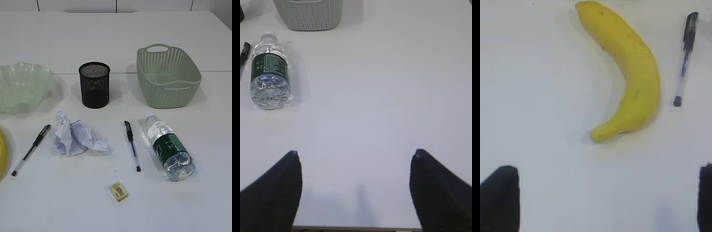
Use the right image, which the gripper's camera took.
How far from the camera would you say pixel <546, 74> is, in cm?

44.2 cm

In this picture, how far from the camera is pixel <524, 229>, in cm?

34.4 cm

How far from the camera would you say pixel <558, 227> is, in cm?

34.6 cm

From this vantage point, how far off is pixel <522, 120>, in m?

0.406 m

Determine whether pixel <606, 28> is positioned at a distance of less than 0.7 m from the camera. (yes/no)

yes

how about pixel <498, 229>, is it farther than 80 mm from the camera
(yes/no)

yes

